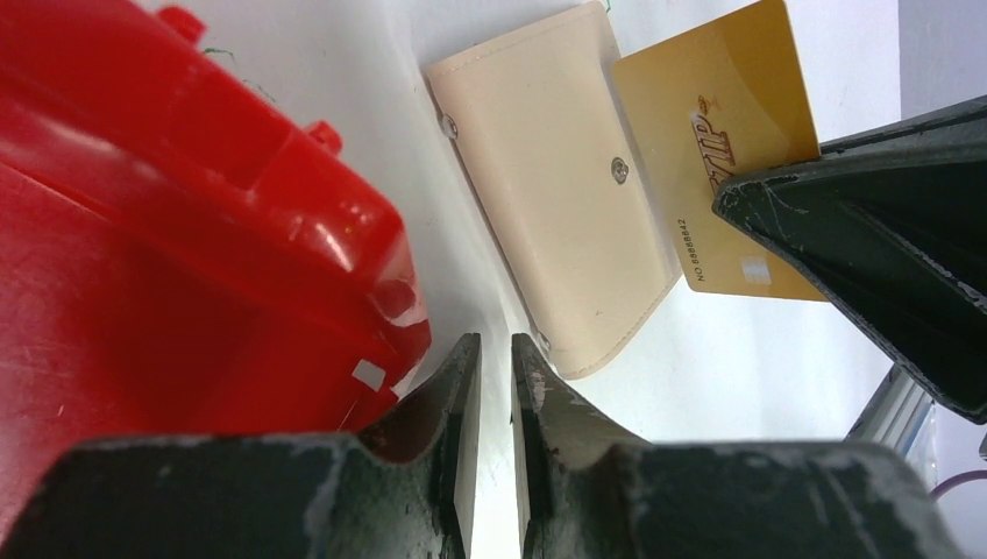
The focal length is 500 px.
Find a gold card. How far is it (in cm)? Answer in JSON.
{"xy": [710, 87], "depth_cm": 13.8}
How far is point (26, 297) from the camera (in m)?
0.09
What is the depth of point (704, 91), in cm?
14.0
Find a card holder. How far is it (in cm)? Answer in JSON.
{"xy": [523, 87], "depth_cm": 14.4}
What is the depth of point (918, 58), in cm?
40.6
